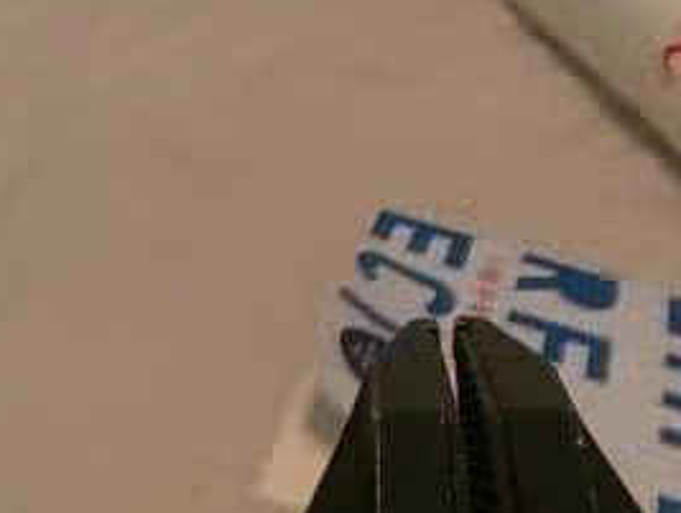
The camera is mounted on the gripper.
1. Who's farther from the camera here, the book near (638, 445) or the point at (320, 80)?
the point at (320, 80)
